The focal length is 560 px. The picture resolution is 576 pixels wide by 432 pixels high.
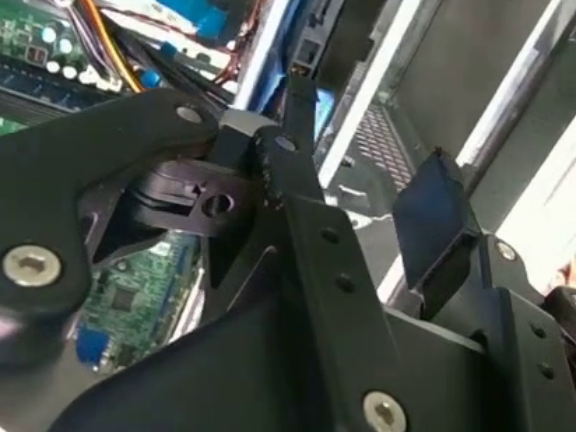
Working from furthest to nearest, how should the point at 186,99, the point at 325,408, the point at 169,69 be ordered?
the point at 169,69 > the point at 186,99 > the point at 325,408

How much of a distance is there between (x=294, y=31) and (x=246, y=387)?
0.145 meters

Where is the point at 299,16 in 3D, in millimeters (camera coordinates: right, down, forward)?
(4, -68, 184)

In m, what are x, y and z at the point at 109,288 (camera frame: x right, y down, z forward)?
(-0.128, 0.052, 0.414)

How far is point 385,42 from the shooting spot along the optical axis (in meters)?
0.183

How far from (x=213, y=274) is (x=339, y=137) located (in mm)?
106

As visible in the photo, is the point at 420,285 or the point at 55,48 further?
the point at 55,48

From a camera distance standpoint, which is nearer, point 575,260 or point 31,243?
point 31,243

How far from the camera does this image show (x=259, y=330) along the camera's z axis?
0.250 ft

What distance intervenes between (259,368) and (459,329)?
1.88 inches

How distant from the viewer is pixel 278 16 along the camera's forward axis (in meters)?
0.185

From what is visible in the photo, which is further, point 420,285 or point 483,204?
point 483,204

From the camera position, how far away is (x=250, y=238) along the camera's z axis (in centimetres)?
10.2

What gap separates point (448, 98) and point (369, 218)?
0.291ft

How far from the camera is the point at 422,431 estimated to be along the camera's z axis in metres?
0.064

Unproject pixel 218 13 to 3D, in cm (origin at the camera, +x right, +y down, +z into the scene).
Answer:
(-1.7, -5.1, 13.7)

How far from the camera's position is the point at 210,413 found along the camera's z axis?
0.209ft

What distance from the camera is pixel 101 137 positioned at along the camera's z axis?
0.090 meters

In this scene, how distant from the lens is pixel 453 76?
0.871 feet

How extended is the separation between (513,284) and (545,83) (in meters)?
0.092

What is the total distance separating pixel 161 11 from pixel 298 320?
0.232 m

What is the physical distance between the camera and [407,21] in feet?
0.589

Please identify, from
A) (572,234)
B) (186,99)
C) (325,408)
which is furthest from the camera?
(572,234)
